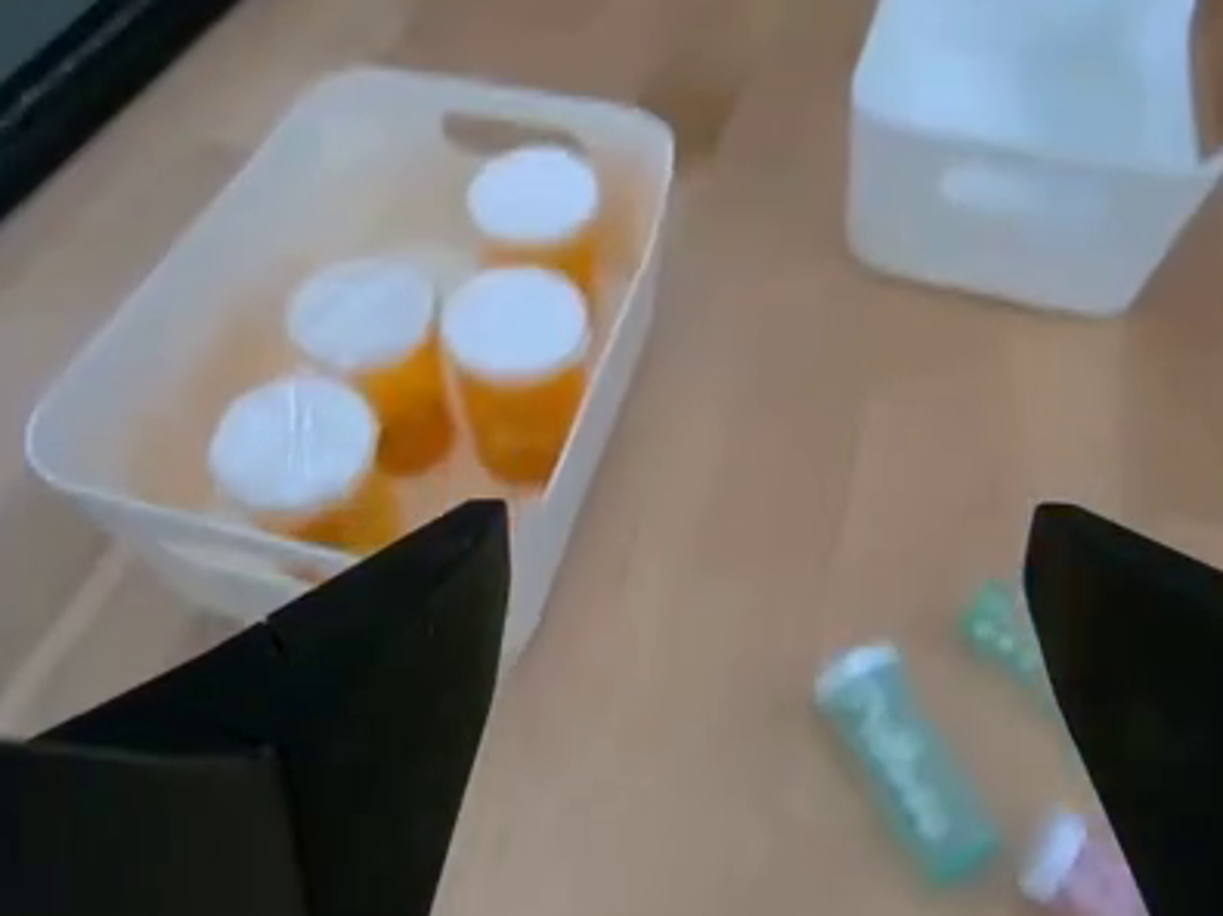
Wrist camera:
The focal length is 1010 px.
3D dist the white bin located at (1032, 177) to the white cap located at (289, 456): 26.9 cm
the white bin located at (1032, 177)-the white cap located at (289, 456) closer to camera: The white cap
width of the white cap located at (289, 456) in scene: 4.4 cm
